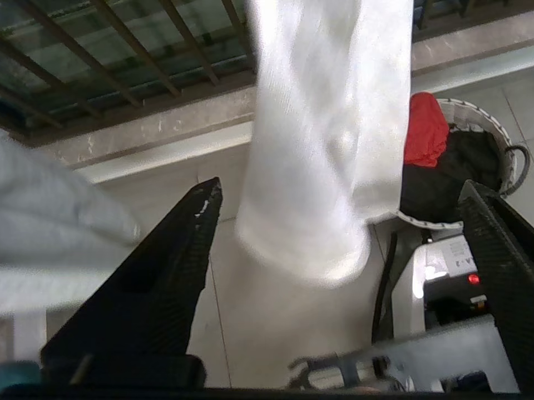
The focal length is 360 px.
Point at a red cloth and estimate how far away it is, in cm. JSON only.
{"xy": [425, 130], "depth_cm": 92.4}
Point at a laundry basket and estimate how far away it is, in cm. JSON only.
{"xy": [476, 117], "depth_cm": 95.5}
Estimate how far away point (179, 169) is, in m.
1.391
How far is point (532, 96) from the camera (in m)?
1.262
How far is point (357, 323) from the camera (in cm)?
114.4
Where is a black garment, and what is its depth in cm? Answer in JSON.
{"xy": [453, 172], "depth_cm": 93.7}
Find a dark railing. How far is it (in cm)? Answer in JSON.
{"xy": [120, 50], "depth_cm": 94.2}
